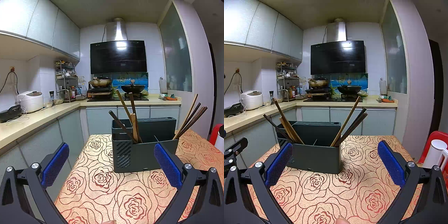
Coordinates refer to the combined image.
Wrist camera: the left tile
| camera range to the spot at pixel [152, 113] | 112.6 centimeters |
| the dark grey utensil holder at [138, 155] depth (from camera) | 28.6 centimeters |
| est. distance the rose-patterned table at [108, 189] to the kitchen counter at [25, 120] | 70.9 centimeters |
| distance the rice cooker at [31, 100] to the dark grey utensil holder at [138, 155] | 99.2 centimeters |
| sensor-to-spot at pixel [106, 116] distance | 120.1 centimeters |
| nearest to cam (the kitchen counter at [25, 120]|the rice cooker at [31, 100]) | the kitchen counter |
